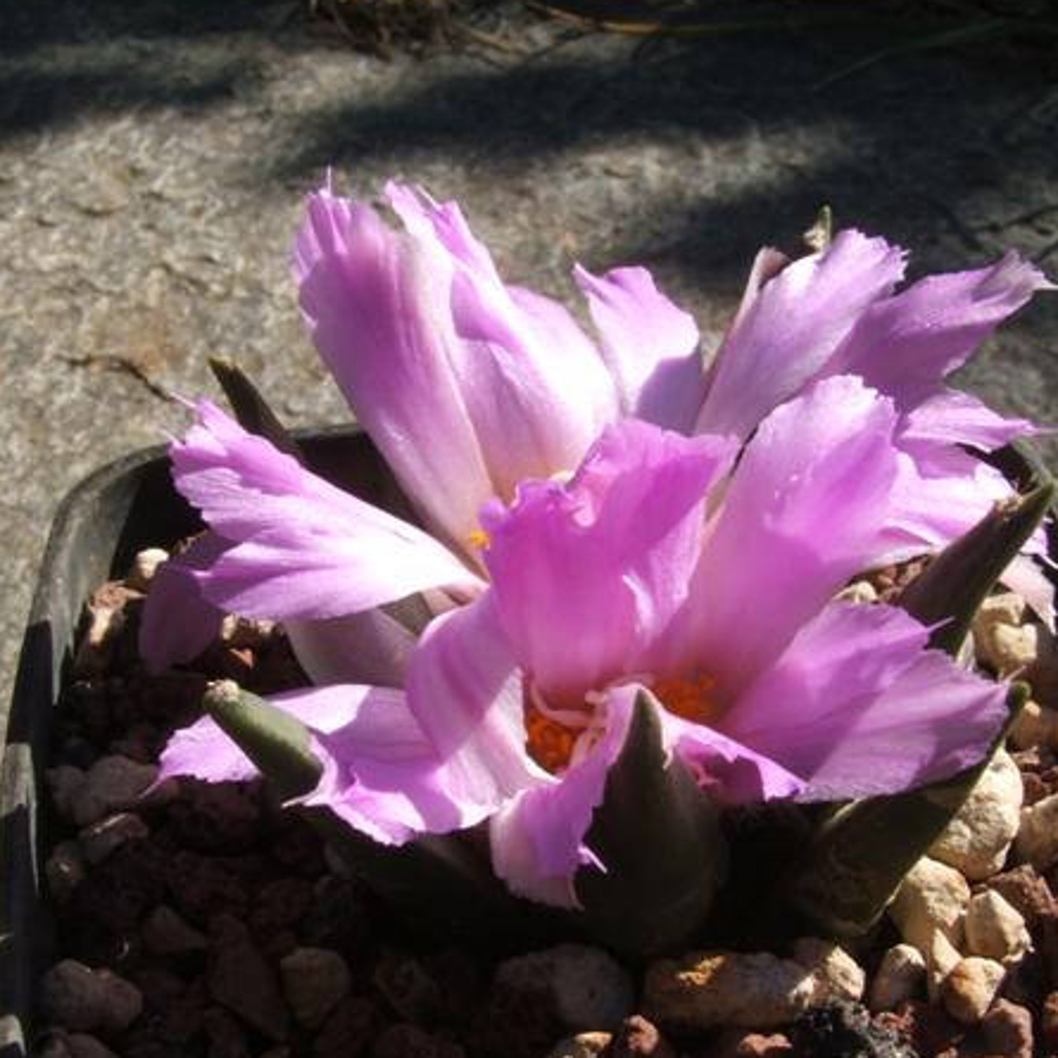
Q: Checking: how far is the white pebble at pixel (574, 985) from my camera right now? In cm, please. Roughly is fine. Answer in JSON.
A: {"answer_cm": 22}
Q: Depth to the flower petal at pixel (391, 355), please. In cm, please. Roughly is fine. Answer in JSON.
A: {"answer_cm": 22}
